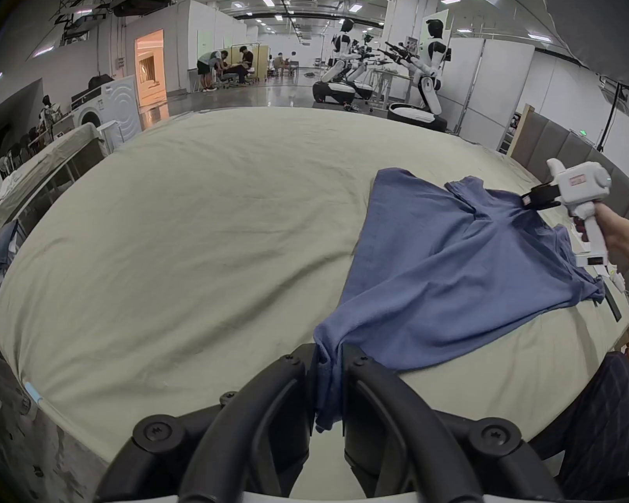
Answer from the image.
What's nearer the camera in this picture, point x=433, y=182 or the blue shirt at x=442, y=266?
The blue shirt at x=442, y=266.
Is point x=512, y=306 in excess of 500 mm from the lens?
Nope.
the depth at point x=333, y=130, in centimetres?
64.9 cm.
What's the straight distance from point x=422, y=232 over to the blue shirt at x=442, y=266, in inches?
2.8 in.
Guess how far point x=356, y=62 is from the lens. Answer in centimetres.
364.5 cm.
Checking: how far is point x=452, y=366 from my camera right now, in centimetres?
17.6 cm.
